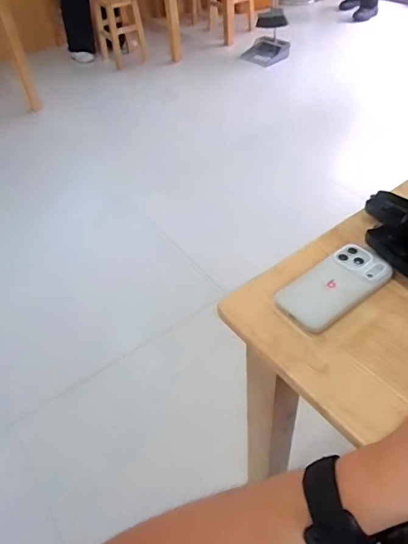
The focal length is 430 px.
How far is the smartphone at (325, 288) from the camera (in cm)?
55.5
